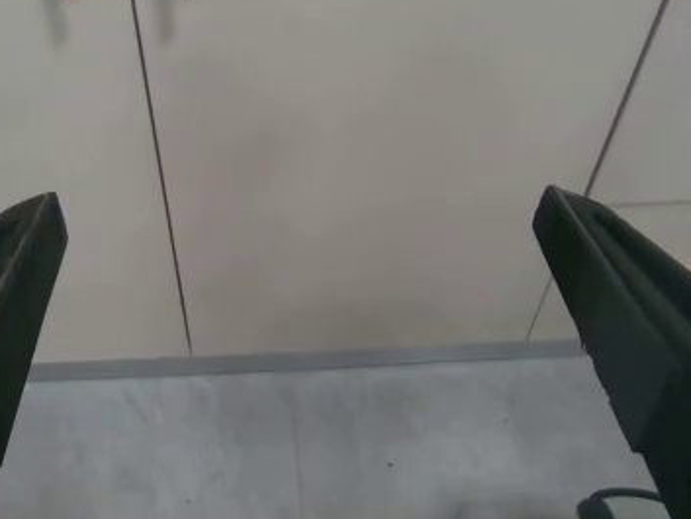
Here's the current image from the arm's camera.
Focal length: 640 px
[request] How far from the camera would you say pixel (292, 206) is?
[reply] 59.5 cm
[request] How far away from the viewer does pixel (316, 514) sit?
[reply] 72.6 cm
[request] Quick one: depth of pixel (351, 290)?
[reply] 69.5 cm
[request] Please tell me the depth of pixel (466, 500) as seen from the camera.
[reply] 75.3 cm
[request] What distance separates pixel (138, 320) from the camera?
[reply] 67.6 cm
